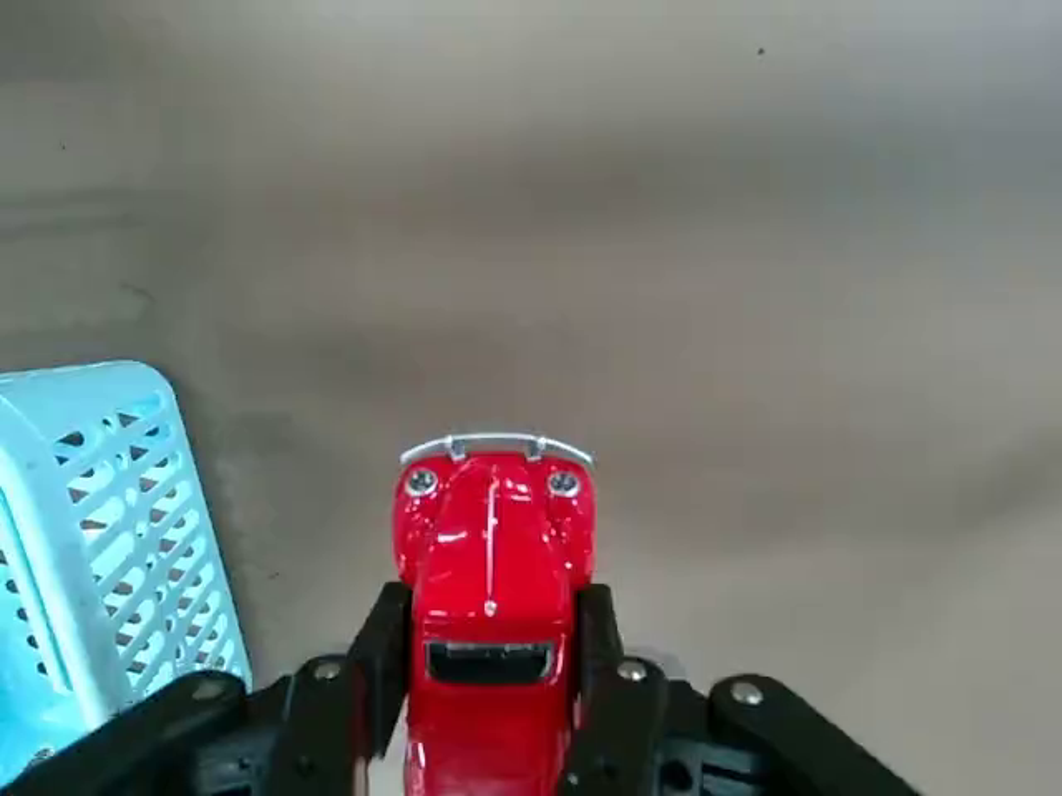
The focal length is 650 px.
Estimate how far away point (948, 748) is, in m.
0.502
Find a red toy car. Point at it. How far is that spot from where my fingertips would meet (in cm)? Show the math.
Where the fingertips would meet: at (499, 616), depth ≈ 15.6 cm
Red toy car: at (492, 529), depth ≈ 14.0 cm
Forward = object depth − fingertip depth = 14.0 − 15.6 = -1.6 cm
Right of the fingertips ≈ -0.1 cm
Down from the fingertips ≈ -2.4 cm
Distance = √(forward² + right² + down²) = √((-1.6)² + (-0.1)² + (-2.4)²) = 2.9 cm
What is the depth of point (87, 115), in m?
0.361
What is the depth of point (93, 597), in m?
0.263
